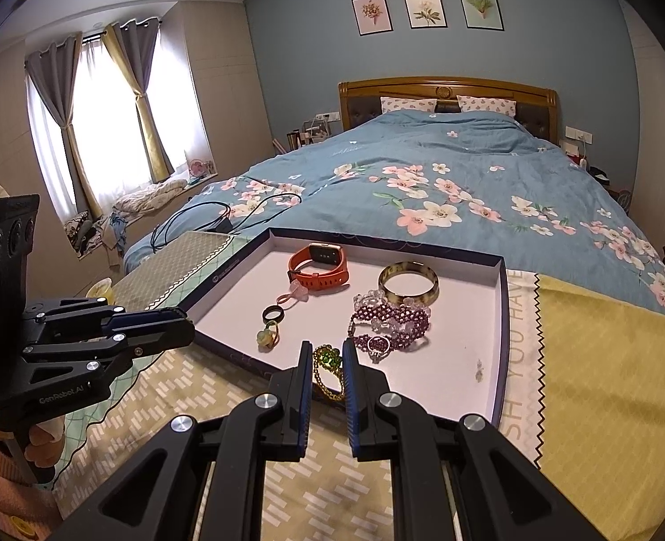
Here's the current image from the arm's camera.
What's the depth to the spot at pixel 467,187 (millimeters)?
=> 703
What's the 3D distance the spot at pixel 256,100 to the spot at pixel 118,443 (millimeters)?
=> 3057
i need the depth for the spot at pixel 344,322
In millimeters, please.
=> 247
